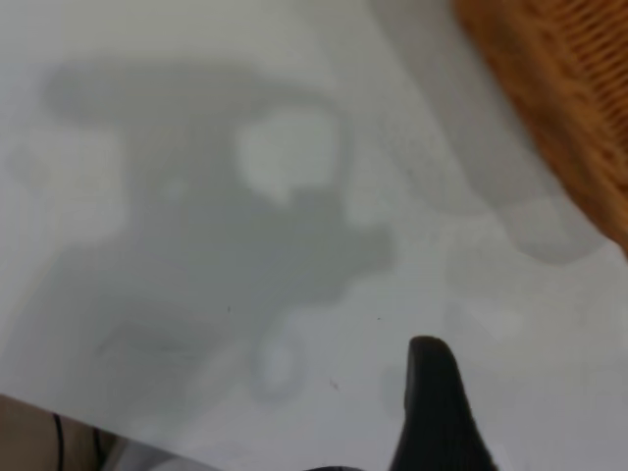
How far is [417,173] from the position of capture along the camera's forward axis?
300mm

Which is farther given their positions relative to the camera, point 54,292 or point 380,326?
point 380,326

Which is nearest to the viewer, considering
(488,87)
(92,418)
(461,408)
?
(461,408)

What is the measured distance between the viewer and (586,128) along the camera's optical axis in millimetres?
218

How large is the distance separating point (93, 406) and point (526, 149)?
246mm

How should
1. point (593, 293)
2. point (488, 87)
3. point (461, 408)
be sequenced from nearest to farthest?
point (461, 408) < point (488, 87) < point (593, 293)

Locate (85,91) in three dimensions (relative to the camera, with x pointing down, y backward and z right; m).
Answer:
(-0.065, -0.261, -0.101)

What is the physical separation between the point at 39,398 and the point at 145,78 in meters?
0.151

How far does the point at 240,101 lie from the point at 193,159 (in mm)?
34

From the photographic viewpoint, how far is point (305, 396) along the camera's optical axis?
30.1cm

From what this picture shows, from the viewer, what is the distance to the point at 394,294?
12.01 inches

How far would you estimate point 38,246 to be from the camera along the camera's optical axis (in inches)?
10.41

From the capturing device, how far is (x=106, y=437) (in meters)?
0.284

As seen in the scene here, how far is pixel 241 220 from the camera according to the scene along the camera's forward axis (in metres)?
0.282

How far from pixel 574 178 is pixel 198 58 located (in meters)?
0.175

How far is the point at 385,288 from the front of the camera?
0.303 meters

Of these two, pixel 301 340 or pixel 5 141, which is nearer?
pixel 5 141

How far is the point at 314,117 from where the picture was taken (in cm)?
28.5

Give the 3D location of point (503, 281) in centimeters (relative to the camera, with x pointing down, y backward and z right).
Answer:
(2.0, -31.8, 9.6)

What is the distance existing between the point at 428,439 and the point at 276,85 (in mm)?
218

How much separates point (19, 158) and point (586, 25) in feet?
0.911

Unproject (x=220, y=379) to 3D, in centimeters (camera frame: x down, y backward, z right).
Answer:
(6.6, -29.0, -4.8)

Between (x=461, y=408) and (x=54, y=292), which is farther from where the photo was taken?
(x=54, y=292)
